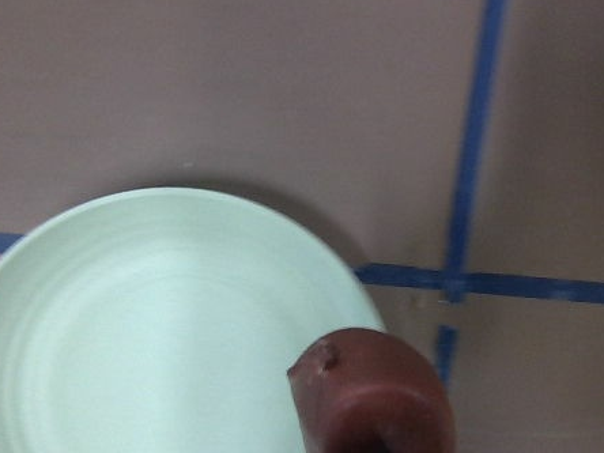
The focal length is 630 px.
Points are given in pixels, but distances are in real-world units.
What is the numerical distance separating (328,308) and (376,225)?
4.7cm

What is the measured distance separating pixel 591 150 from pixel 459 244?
77 mm

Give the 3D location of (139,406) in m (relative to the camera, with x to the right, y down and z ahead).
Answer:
(-0.079, 0.087, 0.309)

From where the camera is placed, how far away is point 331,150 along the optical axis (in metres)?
0.30

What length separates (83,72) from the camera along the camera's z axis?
304 mm

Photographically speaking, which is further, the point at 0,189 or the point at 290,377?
the point at 0,189

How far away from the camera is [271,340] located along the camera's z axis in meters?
0.30

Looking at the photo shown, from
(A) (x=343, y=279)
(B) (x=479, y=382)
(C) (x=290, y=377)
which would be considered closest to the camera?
(C) (x=290, y=377)

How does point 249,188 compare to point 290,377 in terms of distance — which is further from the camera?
point 249,188

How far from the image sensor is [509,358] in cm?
30.4

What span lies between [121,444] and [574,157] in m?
0.26

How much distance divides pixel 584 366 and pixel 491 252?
0.248 ft

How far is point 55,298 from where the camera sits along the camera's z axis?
12.11 inches

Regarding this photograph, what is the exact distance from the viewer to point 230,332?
305 mm

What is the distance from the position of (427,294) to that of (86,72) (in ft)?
0.63

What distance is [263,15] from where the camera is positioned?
0.975 ft

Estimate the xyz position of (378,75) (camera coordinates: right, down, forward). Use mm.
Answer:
(36, -70, 296)

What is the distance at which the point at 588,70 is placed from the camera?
0.29 m

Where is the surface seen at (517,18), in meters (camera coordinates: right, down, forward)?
(0.100, -0.096, 0.290)

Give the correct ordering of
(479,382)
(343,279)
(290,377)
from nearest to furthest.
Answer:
(290,377)
(343,279)
(479,382)

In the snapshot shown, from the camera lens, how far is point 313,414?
0.15 metres

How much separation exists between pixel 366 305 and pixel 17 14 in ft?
0.68

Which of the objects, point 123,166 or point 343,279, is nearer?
point 343,279
